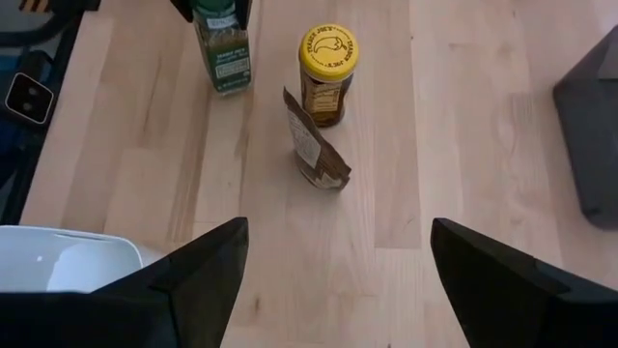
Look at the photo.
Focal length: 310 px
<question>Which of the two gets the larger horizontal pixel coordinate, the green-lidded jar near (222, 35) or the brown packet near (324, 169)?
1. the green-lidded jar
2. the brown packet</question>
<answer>2. the brown packet</answer>
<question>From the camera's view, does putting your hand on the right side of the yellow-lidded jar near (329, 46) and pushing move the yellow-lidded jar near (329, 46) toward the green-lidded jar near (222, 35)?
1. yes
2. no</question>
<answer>1. yes</answer>
